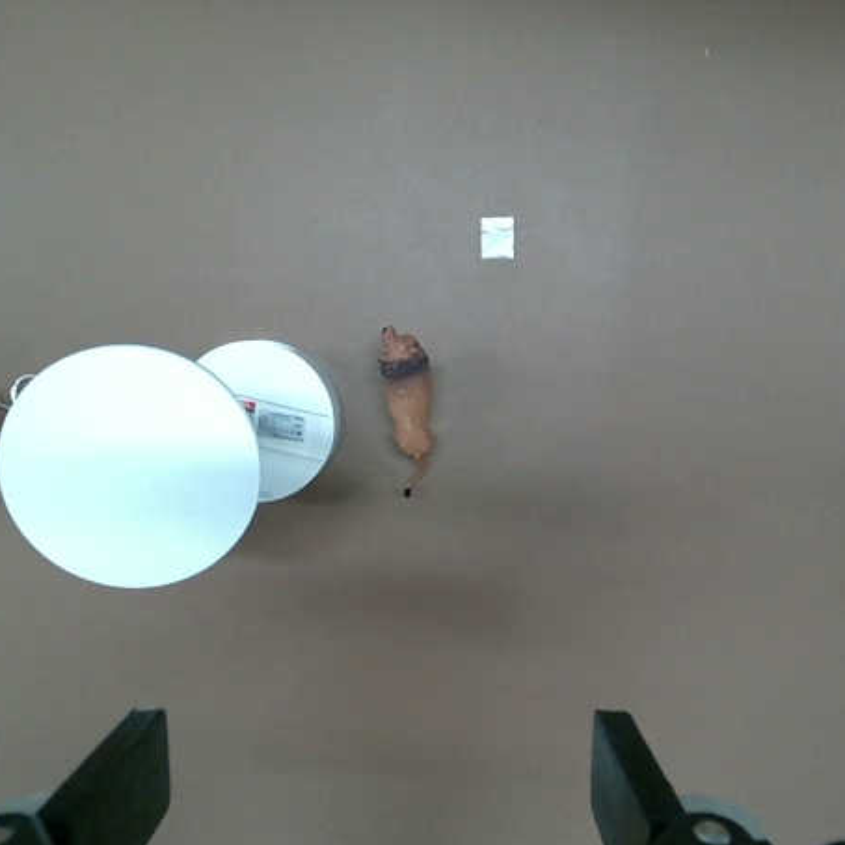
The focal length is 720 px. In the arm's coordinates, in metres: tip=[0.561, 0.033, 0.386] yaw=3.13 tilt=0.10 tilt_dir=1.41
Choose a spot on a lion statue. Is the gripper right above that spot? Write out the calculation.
Lion statue: pixel (408, 395)
Going straight down, the gripper lands at: (421, 446)
Gap right in the picture ≈ -0.007 m
Gap up in the picture ≈ 0.041 m
Picture right, in the arm's axes = (cos(yaw), sin(yaw)) = (cos(3.13), sin(3.13)) = (-1.000, 0.012)
Picture up, in the arm's axes = (-sin(yaw), cos(yaw)) = (-0.012, -1.000)
Move = gap right × picture right + gap up × picture up = -0.007 × (-1.000, 0.012) + 0.041 × (-0.012, -1.000) = (0.007, -0.041) m
Goal = tip + move = (0.561, 0.033) + (0.007, -0.041) = (0.568, -0.008) m
Length of the move = √(0.007² + (-0.041)²) = 0.042 m
Lined up (within 0.02 m)? 0.042 ≥ 0.02, so no
